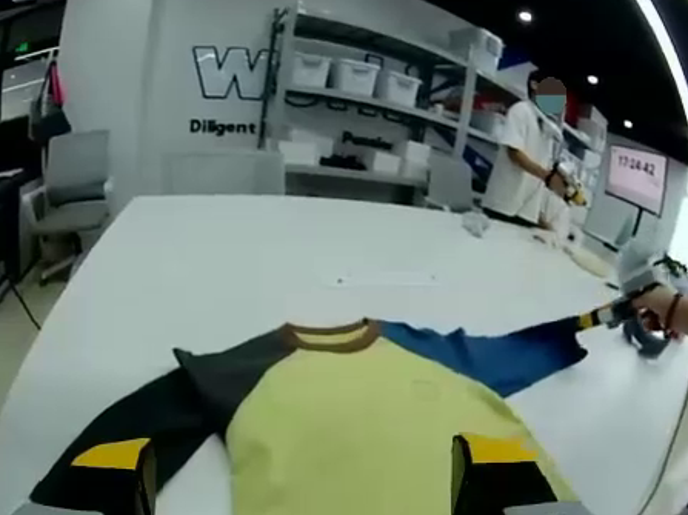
Q1. So how far is the spot at (x=504, y=63) from the white table @ (x=256, y=243)? [inches]
A1. The vector from the spot at (x=504, y=63) to the white table @ (x=256, y=243) has a length of 160.4 in.

Q2. So how far is the spot at (x=342, y=506) from the spot at (x=236, y=160)? [inches]
A2. The vector from the spot at (x=342, y=506) to the spot at (x=236, y=160) has a length of 43.3 in.

Q3. So how far is the spot at (x=365, y=246) from the spot at (x=391, y=240)? [inches]
A3. The vector from the spot at (x=365, y=246) to the spot at (x=391, y=240) has a length of 4.3 in.

Q4. So how far is the spot at (x=163, y=119) from the spot at (x=522, y=295)? [inches]
A4. The vector from the spot at (x=163, y=119) to the spot at (x=522, y=295) has a length of 100.8 in.

Q5. closest to cam between the spot at (x=342, y=506) and the white table @ (x=256, y=243)?
A5. When the spot at (x=342, y=506) and the white table @ (x=256, y=243) are compared by distance to the camera, the closer is the spot at (x=342, y=506).

Q6. Checking: how far is the spot at (x=504, y=63) from my camera right now? [inches]
A6. Measured from the camera, the spot at (x=504, y=63) is 123.5 in away.

Q7. What depth does the camera see the spot at (x=522, y=295) at? [inches]
A7. As far as I can tell, the spot at (x=522, y=295) is 27.8 in from the camera.

Q8. If I'm looking through this camera, how far away is the spot at (x=365, y=246)? [inches]
A8. The distance from the camera to the spot at (x=365, y=246) is 30.3 in.

